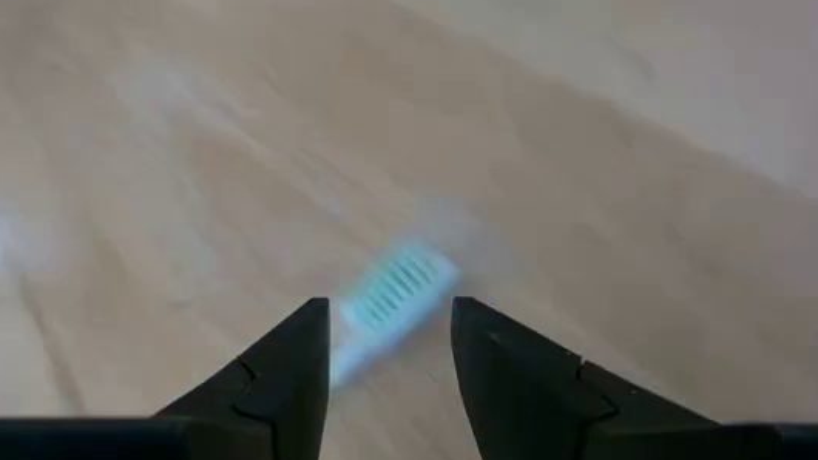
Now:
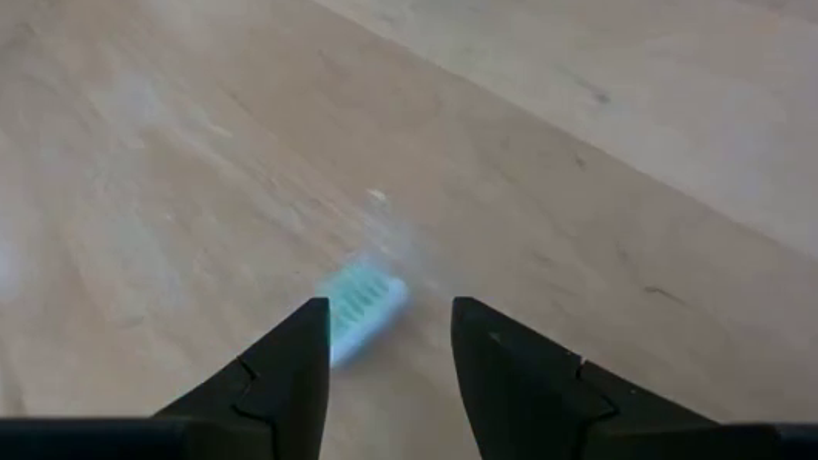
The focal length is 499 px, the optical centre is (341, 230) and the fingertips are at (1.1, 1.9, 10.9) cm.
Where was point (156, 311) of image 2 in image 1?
[200, 294]
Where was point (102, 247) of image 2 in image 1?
[140, 234]
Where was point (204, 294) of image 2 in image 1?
[247, 277]
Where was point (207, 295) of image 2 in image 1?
[250, 278]
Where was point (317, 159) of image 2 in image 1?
[354, 140]
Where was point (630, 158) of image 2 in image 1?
[675, 127]
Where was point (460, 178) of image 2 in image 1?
[503, 155]
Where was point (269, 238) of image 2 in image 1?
[310, 221]
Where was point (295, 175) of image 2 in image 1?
[333, 157]
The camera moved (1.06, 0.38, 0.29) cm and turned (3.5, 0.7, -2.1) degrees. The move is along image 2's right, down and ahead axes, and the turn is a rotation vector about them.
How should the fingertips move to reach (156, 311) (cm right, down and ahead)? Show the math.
In image 1: (200, 294)
Lens distortion: small
Corrected for the turn = (200, 294) rotated by (-3.5, -0.7, 2.1) degrees = (189, 320)
Disparity in x = 189 - 156 = 33 px
Pixels from centre = 189 - 341 = -152 px
Depth = (focal length · move right - pixels from centre · move ahead) / disparity = (499 · 1.06 - (-152) · 0.29) / 33 = (528.94 - (-44.08)) / 33 = 573.02 / 33 = 17.4 cm
Right of the camera = (x - centre x) · depth / focal length = (156 - 341) · 17.4 / 499 = -6.5 cm
Down from the camera = (y - centre y) · depth / focal length = (311 - 230) · 17.4 / 499 = 2.8 cm
Offset = (right, down, depth) - fingertips = (-6.5, 2.8, 17.4) - (1.1, 1.9, 10.9) = (-7.6, 0.9, 6.5) cm
If I closed now, would that point be between the fingertips? no
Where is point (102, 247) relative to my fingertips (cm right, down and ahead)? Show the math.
In image 1: (140, 234)
Lens distortion: small
Corrected for the turn = (140, 234) rotated by (-3.5, -0.7, 2.1) degrees = (132, 257)
Disparity in x = 132 - 102 = 30 px
Pixels from centre = 132 - 341 = -209 px
Depth = (focal length · move right - pixels from centre · move ahead) / disparity = (499 · 1.06 - (-209) · 0.29) / 30 = (528.94 - (-60.61)) / 30 = 589.55 / 30 = 19.7 cm
Right of the camera = (x - centre x) · depth / focal length = (102 - 341) · 19.7 / 499 = -9.4 cm
Down from the camera = (y - centre y) · depth / focal length = (247 - 230) · 19.7 / 499 = 0.7 cm
Offset = (right, down, depth) - fingertips = (-9.4, 0.7, 19.7) - (1.1, 1.9, 10.9) = (-10.5, -1.2, 8.8) cm
If I closed now, would that point be between the fingertips? no
